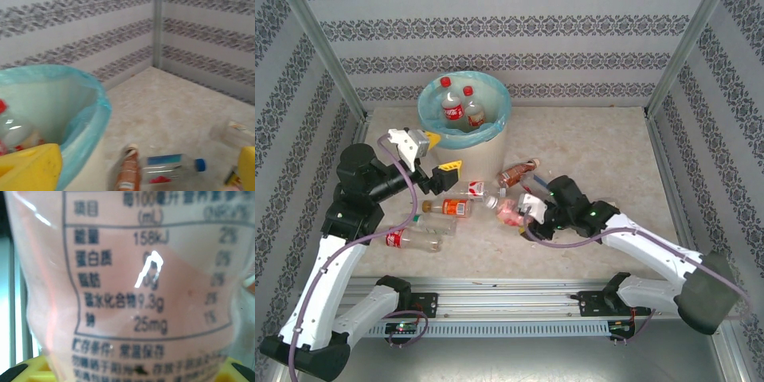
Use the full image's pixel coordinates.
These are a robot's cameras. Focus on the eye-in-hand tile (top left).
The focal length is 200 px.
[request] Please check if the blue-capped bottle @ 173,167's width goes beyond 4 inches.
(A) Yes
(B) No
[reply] (B)
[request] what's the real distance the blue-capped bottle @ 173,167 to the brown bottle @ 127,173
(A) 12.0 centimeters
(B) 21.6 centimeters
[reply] (A)
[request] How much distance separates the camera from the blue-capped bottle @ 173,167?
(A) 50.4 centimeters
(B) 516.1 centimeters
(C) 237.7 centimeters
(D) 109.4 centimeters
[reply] (A)
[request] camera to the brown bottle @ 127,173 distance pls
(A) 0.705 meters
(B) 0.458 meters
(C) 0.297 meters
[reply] (B)
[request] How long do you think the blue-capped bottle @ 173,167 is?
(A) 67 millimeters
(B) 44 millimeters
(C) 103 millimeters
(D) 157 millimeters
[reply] (D)
